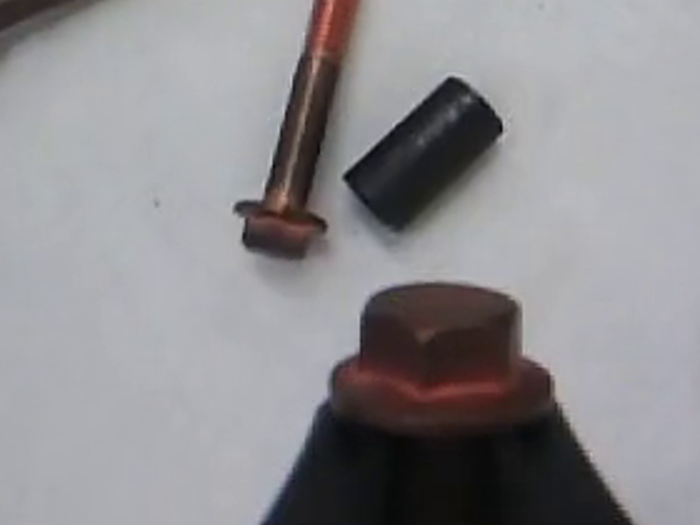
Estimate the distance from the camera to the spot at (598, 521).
8.7 centimeters.
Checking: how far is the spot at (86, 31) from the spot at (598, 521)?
18.3 centimeters.
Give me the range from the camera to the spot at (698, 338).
24.4 centimeters.
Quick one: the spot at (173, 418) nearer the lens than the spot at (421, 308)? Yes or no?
No.
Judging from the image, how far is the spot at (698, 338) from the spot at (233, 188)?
9.7 centimeters.
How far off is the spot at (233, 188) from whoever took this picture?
24.5 centimeters.
